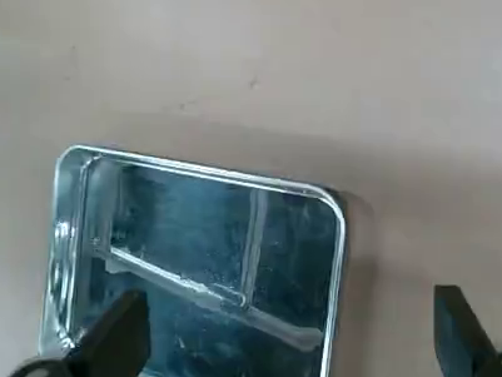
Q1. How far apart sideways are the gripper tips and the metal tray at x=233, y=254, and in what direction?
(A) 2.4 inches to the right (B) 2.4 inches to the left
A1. (B) 2.4 inches to the left

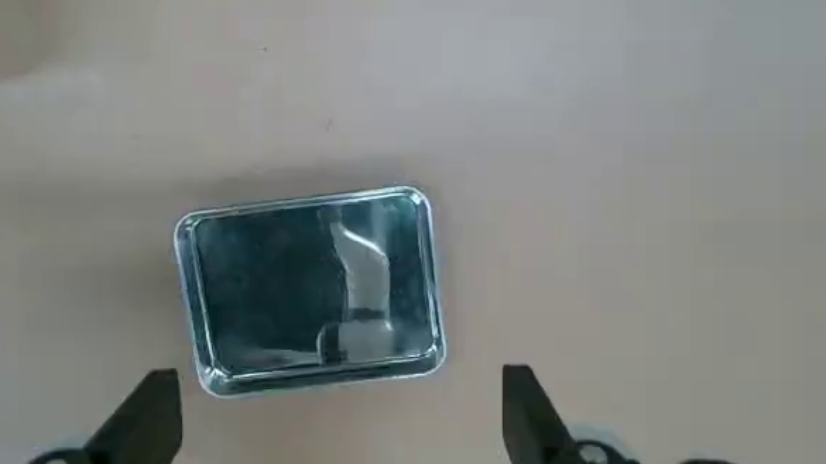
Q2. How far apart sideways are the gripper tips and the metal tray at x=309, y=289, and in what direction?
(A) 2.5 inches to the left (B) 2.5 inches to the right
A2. (A) 2.5 inches to the left

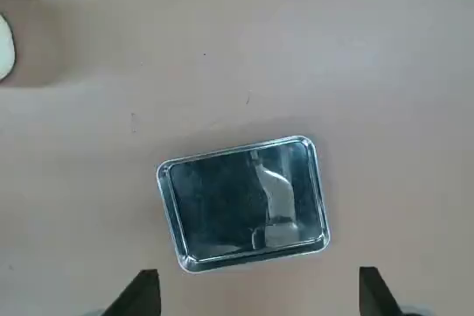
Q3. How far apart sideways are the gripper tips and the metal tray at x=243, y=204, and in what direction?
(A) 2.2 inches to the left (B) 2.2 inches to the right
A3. (A) 2.2 inches to the left

